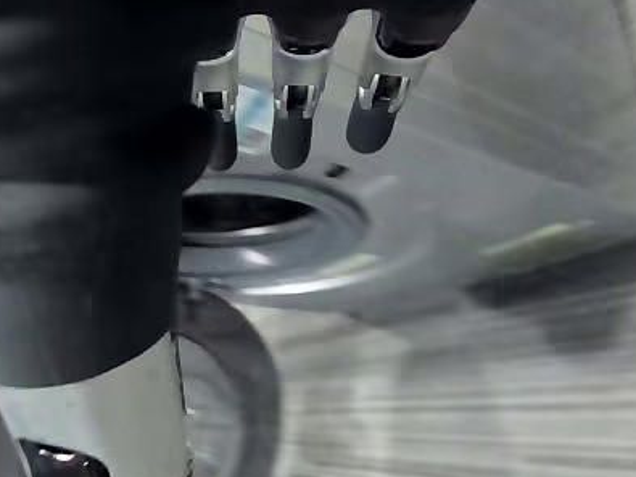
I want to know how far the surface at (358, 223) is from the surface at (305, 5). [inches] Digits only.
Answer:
20.0
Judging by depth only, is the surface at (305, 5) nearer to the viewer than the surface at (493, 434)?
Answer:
yes
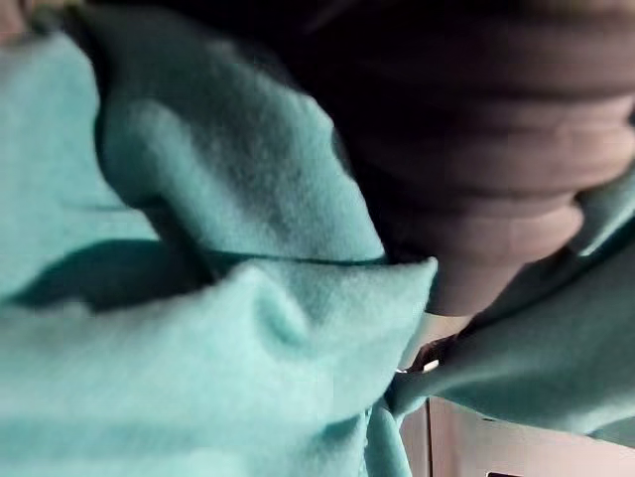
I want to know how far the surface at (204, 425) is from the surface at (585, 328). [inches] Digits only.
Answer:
4.3
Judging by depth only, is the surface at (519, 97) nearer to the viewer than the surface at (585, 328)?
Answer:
yes
